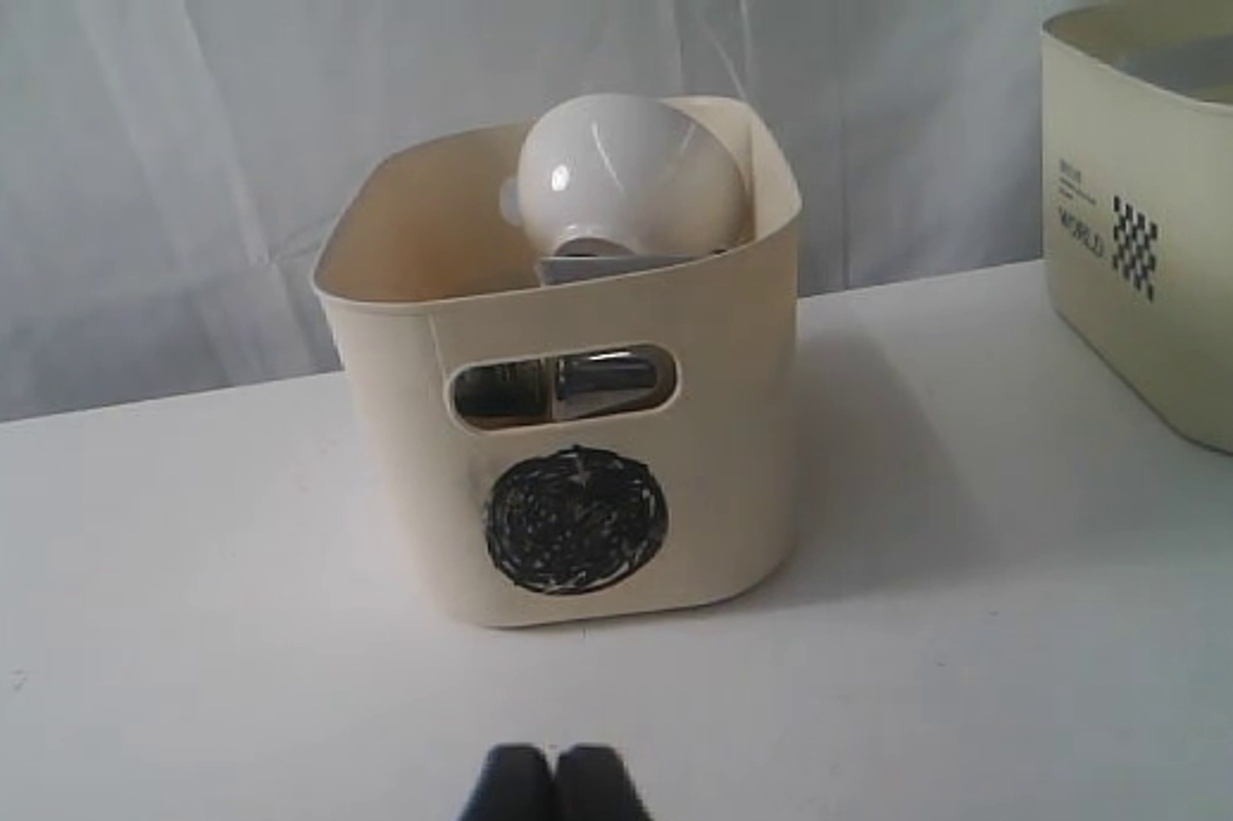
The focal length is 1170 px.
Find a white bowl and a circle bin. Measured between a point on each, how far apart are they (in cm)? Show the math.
White bowl: pixel (624, 174), depth ≈ 50.7 cm
Circle bin: pixel (577, 393), depth ≈ 41.5 cm
Offset in the image plane ≈ 10.7 cm
Depth offset = 50.7 - 41.5 = 9.2 cm
Distance = √(offset in the image plane² + depth offset²) = √(10.7² + 9.2²) = 14.1 cm
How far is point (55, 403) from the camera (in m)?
0.82
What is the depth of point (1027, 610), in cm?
42.3
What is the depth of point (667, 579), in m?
0.44
